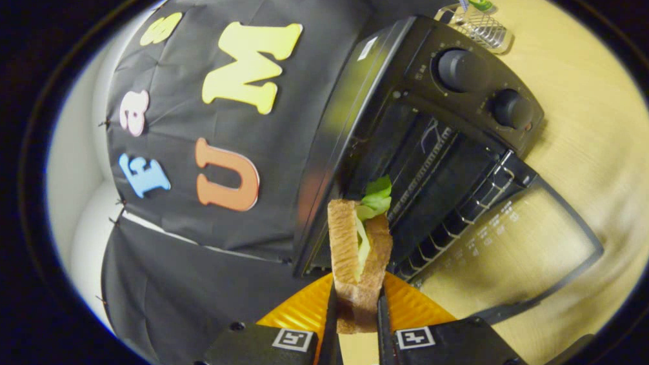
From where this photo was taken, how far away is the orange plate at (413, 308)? 3.0 in
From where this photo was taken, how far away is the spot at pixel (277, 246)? 36.1 in
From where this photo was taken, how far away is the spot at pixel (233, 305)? 30.6 in
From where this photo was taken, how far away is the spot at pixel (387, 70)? 4.4 in
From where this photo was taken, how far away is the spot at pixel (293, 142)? 25.5 in
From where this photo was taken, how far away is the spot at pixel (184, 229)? 37.2 in
